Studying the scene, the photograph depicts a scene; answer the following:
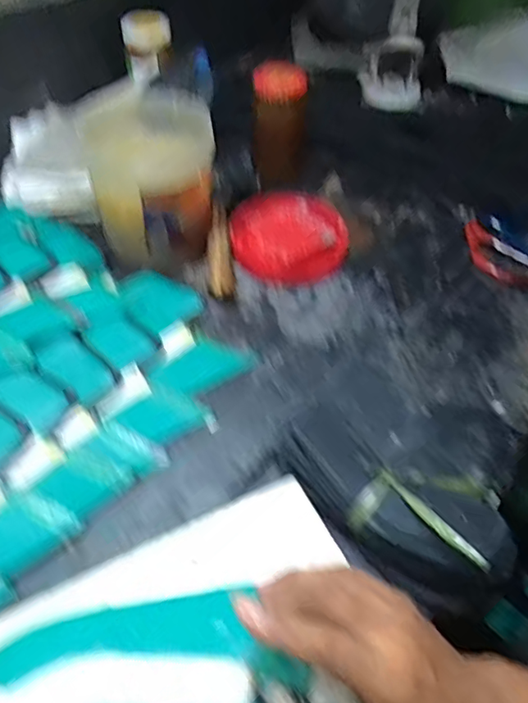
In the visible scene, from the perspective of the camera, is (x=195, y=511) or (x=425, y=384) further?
(x=425, y=384)

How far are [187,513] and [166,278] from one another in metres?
0.248

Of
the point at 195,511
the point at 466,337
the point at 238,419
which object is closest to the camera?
the point at 195,511

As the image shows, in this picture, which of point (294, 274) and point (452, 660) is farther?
point (294, 274)

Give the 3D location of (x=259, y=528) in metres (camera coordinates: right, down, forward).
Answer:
(-0.003, 0.119, 0.362)

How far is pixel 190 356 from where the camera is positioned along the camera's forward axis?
1.541 feet

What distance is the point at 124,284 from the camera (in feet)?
1.731

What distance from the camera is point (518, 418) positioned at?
1.463 ft

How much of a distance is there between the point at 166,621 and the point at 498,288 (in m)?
0.437

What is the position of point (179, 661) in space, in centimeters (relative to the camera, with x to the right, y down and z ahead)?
(-4.6, 17.0, 29.4)

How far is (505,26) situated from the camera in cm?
76.8

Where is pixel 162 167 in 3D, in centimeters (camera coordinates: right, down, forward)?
(-9.0, -16.4, 47.8)

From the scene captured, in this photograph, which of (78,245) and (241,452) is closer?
(241,452)

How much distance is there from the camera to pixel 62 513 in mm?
371

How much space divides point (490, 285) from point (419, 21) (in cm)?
47.8

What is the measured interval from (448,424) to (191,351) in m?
0.225

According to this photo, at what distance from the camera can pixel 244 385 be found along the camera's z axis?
45.7 cm

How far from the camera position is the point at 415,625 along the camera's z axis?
29.0cm

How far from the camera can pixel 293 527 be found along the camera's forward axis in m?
0.362

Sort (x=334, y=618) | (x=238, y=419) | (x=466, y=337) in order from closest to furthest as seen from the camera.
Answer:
(x=334, y=618) < (x=238, y=419) < (x=466, y=337)

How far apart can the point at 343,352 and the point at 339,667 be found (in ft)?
0.912

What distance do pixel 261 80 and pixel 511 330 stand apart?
1.224 feet

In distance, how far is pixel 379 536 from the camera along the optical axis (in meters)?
0.345
